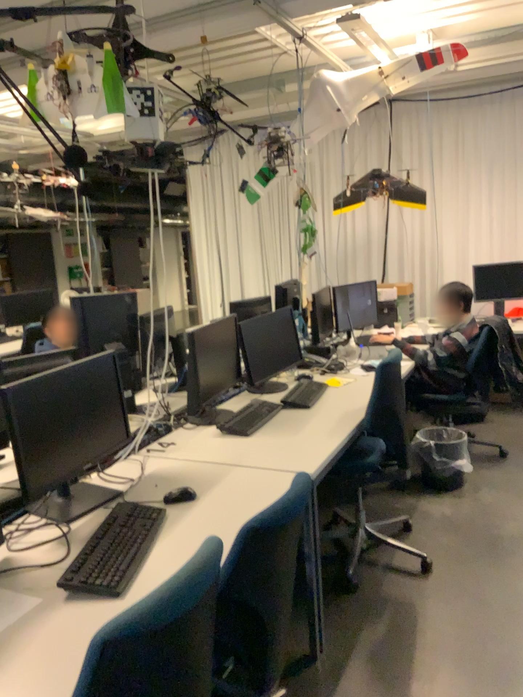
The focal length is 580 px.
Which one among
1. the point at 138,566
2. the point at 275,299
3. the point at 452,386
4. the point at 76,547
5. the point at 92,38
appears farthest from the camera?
the point at 275,299

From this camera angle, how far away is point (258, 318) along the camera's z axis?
3.31 m

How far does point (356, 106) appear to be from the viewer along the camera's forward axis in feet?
14.0

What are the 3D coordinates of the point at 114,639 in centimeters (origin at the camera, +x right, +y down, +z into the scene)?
(-23, 46, 90)

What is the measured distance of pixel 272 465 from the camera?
2.25 m

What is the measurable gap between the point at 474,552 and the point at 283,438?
1174 mm

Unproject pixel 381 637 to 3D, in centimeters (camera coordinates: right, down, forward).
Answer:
(48, 117, 230)

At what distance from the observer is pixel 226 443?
251 cm

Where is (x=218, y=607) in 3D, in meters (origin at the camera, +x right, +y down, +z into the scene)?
(-0.11, 0.68, 1.49)

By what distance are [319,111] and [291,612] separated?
10.7 ft

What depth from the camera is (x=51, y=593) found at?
1.45 metres

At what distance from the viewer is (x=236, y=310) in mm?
3430

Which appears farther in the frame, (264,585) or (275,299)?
(275,299)

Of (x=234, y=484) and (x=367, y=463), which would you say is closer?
(x=234, y=484)

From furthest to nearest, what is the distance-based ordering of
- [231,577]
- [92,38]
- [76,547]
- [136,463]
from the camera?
[136,463] → [92,38] → [76,547] → [231,577]

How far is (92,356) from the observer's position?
2.13m

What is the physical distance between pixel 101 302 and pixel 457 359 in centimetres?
233

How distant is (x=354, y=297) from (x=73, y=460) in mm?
3121

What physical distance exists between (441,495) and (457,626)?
1.22 m

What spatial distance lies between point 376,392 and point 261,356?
0.83 metres

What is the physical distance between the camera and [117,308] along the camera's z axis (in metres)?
2.97

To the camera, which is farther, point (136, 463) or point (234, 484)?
point (136, 463)

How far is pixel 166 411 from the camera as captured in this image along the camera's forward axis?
2.94m
